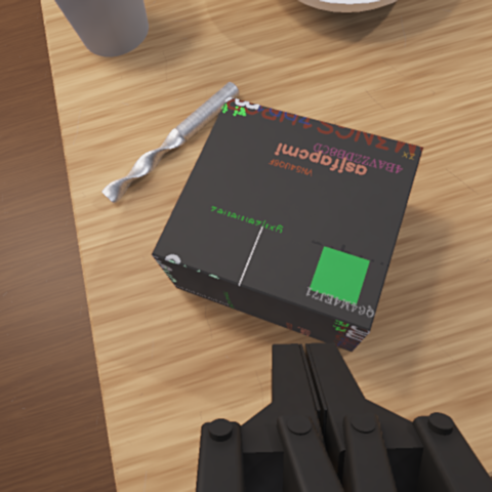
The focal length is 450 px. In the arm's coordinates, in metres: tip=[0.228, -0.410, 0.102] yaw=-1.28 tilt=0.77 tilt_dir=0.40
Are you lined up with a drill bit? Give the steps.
Drill bit: at (173, 140)
Going straight down, the gripper lands at: (293, 396)
Offset right in the picture ≈ -0.061 m
Offset up in the picture ≈ 0.147 m
Picture right, in the arm's axes = (cos(yaw), sin(yaw)) = (cos(-1.28), sin(-1.28)) = (0.287, -0.958)
Picture up, in the arm's axes = (-sin(yaw), cos(yaw)) = (0.958, 0.287)
Move = offset right × picture right + offset up × picture up = -0.061 × (0.287, -0.958) + 0.147 × (0.958, 0.287) = (0.123, 0.101) m
Target = tip + move = (0.228, -0.410) + (0.123, 0.101) = (0.351, -0.309) m
Length of the move = √(0.123² + 0.101²) = 0.159 m
Lined up (within 0.02 m)? 0.159 ≥ 0.02, so no
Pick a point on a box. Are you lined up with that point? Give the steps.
Box: at (290, 220)
Going straight down, the gripper lands at: (293, 396)
Offset right in the picture ≈ 0.002 m
Offset up in the picture ≈ 0.069 m
Picture right, in the arm's axes = (cos(yaw), sin(yaw)) = (cos(-1.28), sin(-1.28)) = (0.287, -0.958)
Picture up, in the arm's axes = (-sin(yaw), cos(yaw)) = (0.958, 0.287)
Move = offset right × picture right + offset up × picture up = 0.002 × (0.287, -0.958) + 0.069 × (0.958, 0.287) = (0.067, 0.018) m
Target = tip + move = (0.228, -0.410) + (0.067, 0.018) = (0.295, -0.392) m
Length of the move = √(0.067² + 0.018²) = 0.069 m
Lined up (within 0.02 m)? 0.069 ≥ 0.02, so no
